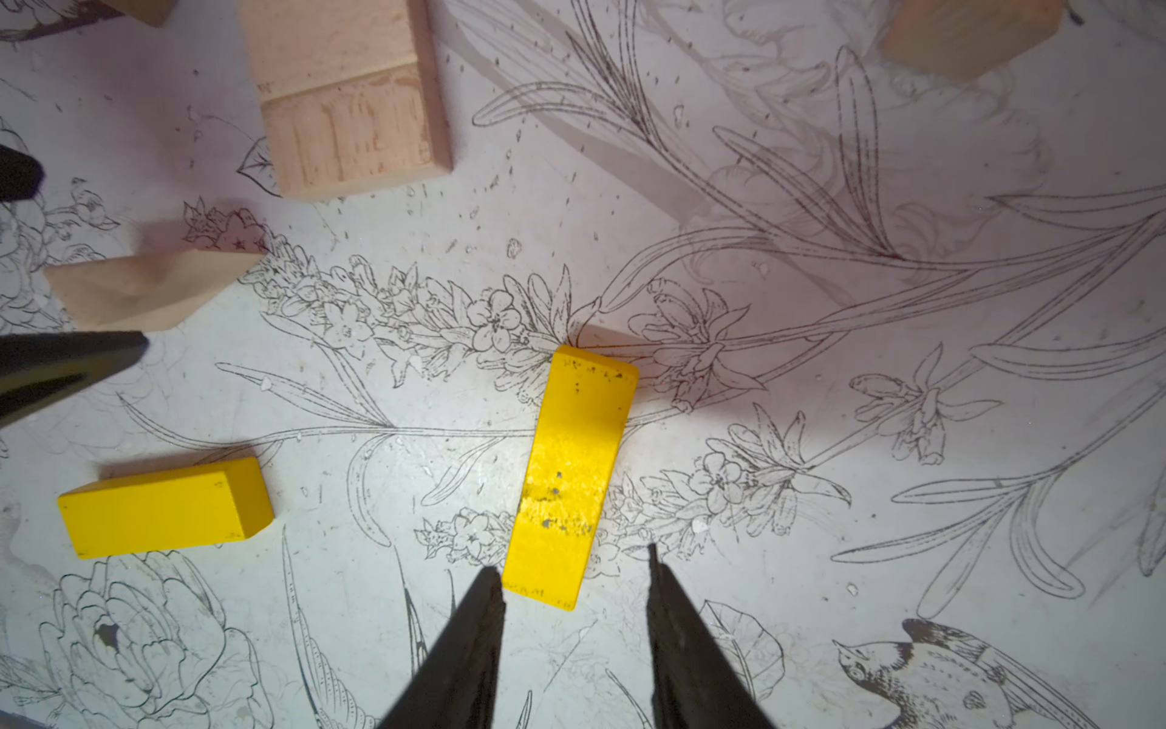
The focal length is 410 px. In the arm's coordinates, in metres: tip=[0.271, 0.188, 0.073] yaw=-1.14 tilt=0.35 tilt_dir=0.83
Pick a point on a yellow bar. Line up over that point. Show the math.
Yellow bar: pixel (571, 473)
Spot straight below the gripper: (598, 488)
Gap right in the picture ≈ -0.010 m
Gap up in the picture ≈ 0.005 m
Picture right, in the arm's axes = (cos(yaw), sin(yaw)) = (cos(-1.14), sin(-1.14)) = (0.418, -0.909)
Picture up, in the arm's axes = (-sin(yaw), cos(yaw)) = (0.909, 0.418)
Move = gap right * picture right + gap up * picture up = -0.010 * (0.418, -0.909) + 0.005 * (0.909, 0.418) = (0.000, 0.011) m
New position = tip + move = (0.271, 0.188) + (0.000, 0.011) = (0.271, 0.199) m
Distance to move = sqrt(0.000^2 + 0.011^2) = 0.011 m
Lined up before the move (within 0.02 m)? 0.011 < 0.02, so yes
